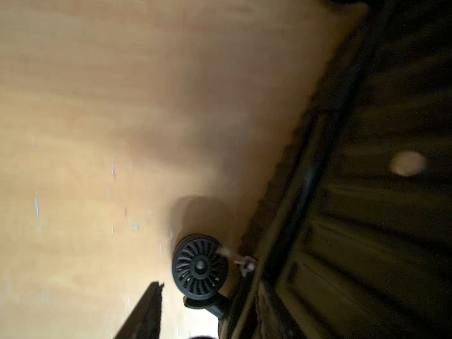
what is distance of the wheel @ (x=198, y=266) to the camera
22.6 centimeters.
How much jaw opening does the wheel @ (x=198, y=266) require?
5.9 centimeters.
